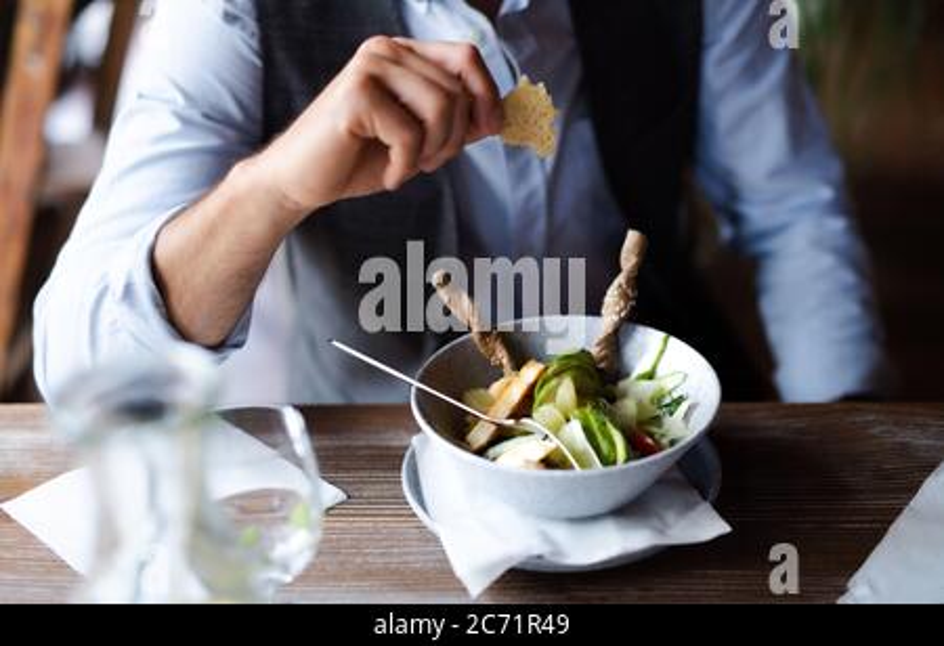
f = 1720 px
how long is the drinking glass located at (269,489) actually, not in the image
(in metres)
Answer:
0.093m.
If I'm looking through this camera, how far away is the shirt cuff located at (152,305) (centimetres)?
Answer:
118.8cm.
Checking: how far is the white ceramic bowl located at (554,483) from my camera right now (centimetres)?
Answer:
96.4cm.
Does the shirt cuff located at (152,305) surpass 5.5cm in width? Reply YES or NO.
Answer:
YES.
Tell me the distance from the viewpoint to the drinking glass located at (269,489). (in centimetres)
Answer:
91.0cm.
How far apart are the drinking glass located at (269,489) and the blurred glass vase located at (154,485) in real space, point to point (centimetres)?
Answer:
10.3cm.
